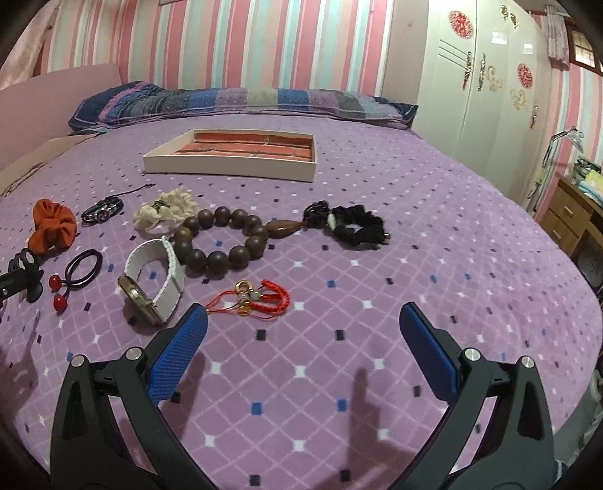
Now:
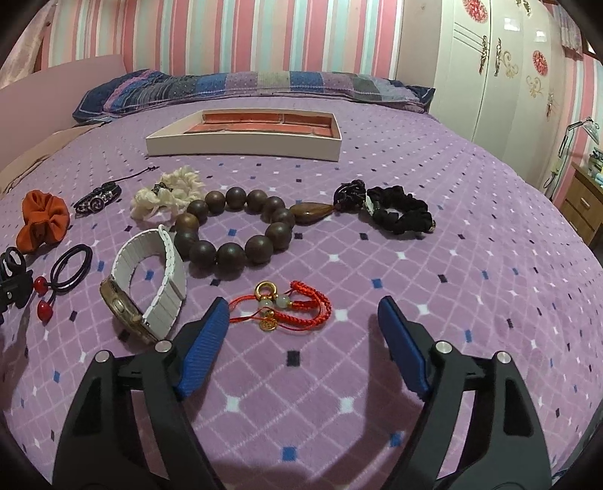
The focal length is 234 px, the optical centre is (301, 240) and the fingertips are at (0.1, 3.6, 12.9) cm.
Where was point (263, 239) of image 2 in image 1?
[242, 248]
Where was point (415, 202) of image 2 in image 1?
[372, 218]
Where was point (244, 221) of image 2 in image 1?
[228, 234]
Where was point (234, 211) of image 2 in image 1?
[221, 226]
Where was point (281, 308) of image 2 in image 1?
[254, 300]
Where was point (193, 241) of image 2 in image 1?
[189, 249]
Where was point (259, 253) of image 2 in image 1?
[239, 259]
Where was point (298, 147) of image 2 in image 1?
[278, 170]
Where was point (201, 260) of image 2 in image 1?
[195, 264]
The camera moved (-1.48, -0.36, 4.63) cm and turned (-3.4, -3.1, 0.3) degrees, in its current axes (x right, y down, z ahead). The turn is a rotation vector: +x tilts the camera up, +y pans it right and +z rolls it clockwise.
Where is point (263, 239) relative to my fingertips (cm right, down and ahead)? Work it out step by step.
Same point in image 1: (242, 248)
Lens distortion: small
Corrected for the turn = (242, 248) rotated by (3.4, 3.1, -0.3) degrees = (255, 234)
Disparity in x = 255 - 263 = -8 px, too small to triangulate
Depth ≈ 15.2 cm
Right of the camera = (x - centre x) * depth / focal length = (263 - 301) * 15.2 / 234 = -2.5 cm
Down from the camera = (y - centre y) * depth / focal length = (239 - 240) * 15.2 / 234 = -0.1 cm
Offset = (right, down, depth) - fingertips = (-2.5, -0.1, 15.2) - (0.1, 3.6, 12.9) = (-2.6, -3.7, 2.3) cm
Between the fingers? no
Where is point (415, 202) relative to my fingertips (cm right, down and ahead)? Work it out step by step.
Same point in image 1: (372, 218)
Lens distortion: too large to triangulate
Depth ≈ 20.4 cm
Right of the camera ≈ 11.0 cm
Down from the camera ≈ -3.7 cm
Offset = (right, down, depth) - fingertips = (11.0, -3.7, 20.4) - (0.1, 3.6, 12.9) = (10.9, -7.3, 7.5) cm
Between the fingers? no
